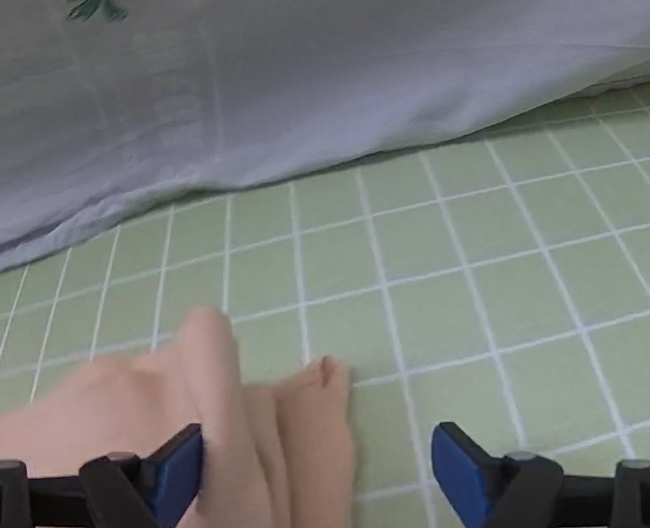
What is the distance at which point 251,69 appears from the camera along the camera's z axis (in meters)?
0.288

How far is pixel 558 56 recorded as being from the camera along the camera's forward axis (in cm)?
25.5

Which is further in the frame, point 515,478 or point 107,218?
point 107,218

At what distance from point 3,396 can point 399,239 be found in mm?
209

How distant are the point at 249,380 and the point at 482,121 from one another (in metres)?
0.176

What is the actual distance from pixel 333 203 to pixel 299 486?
14.0 cm

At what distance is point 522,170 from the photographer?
229 mm

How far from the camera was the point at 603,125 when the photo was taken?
0.772ft

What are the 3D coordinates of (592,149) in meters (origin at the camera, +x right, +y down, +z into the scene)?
(0.127, -0.057, 0.226)

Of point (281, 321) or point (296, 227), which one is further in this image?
point (296, 227)

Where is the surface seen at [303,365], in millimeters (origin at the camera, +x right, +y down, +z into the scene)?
(-8, 37, 192)

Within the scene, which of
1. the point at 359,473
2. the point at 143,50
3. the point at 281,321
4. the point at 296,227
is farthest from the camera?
the point at 143,50

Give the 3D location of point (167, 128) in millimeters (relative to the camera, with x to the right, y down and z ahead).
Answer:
(-97, -85, 310)

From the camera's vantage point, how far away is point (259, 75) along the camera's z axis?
0.950ft

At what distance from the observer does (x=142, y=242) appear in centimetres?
27.1

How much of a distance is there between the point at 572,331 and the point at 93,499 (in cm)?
15.8

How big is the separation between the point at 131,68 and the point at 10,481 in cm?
26.3

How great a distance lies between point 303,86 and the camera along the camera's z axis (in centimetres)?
28.9

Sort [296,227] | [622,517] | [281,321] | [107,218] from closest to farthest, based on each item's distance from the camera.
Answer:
1. [622,517]
2. [281,321]
3. [296,227]
4. [107,218]

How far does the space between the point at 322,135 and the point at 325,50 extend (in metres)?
0.049

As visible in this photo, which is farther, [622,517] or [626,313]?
[626,313]

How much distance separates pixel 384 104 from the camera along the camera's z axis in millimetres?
283

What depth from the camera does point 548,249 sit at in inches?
7.70
